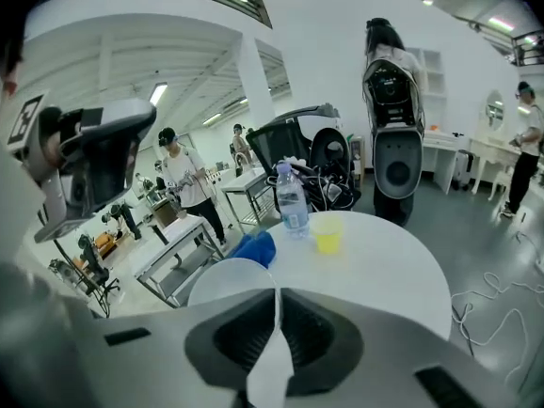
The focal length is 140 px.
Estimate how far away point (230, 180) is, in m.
4.100
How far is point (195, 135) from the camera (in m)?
4.586
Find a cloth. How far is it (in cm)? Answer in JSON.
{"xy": [255, 248], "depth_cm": 31.5}
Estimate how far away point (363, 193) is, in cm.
163.5
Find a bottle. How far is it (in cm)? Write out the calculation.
Location: (293, 200)
Edge pixels: (281, 160), (300, 236)
Size in pixels = sqrt((300 - 281)^2 + (236 - 160)^2) = 78 px
True size: about 19.5 cm
Distance from the camera = focal length * true size / size in pixels = 140 * 19.5 / 78 = 35.0 cm
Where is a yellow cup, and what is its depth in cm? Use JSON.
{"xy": [327, 233], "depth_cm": 26.4}
